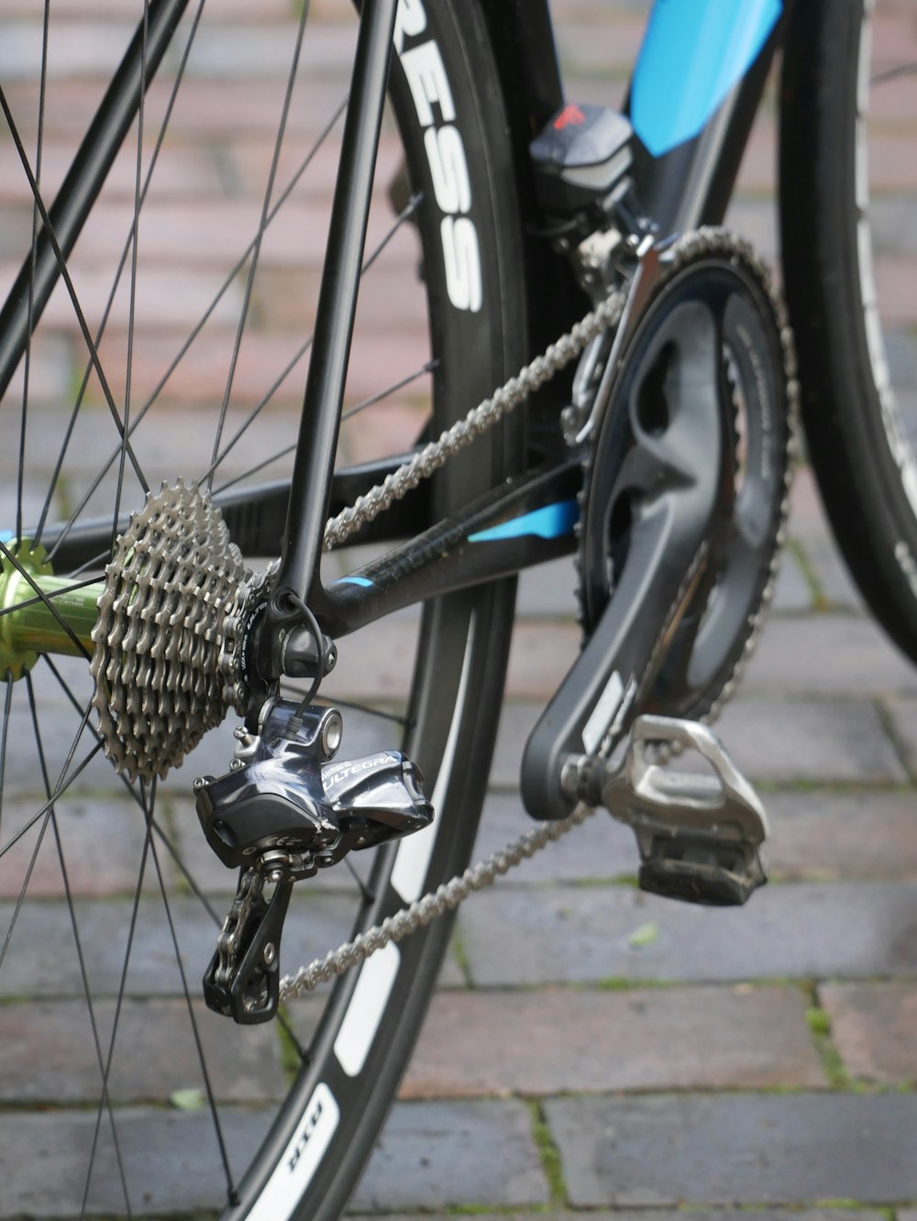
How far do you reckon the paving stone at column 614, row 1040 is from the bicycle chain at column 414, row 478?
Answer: 335 mm
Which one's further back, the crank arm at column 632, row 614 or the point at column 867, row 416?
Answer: the point at column 867, row 416
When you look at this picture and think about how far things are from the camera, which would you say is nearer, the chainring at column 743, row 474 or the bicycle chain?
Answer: the bicycle chain
